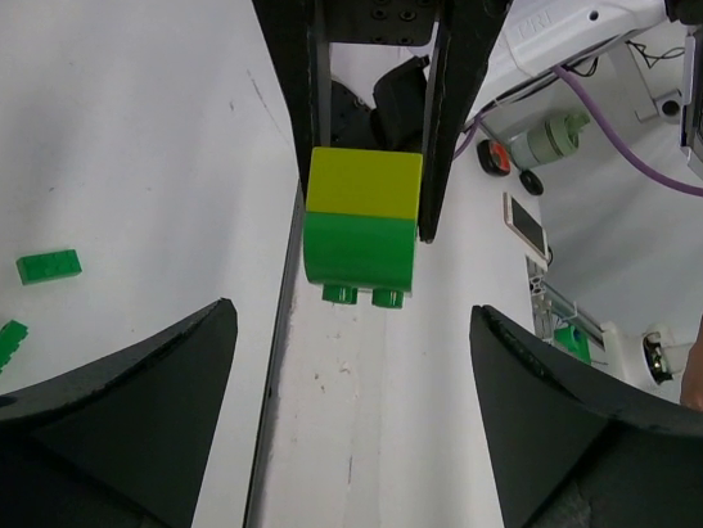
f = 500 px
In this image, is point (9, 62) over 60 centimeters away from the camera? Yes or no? No
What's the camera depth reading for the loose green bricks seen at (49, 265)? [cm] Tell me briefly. That's 31.8 centimeters.
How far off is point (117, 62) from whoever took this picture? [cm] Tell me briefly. Depth: 40.7 centimeters.
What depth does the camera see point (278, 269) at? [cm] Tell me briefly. Maybe 46.6 centimeters.
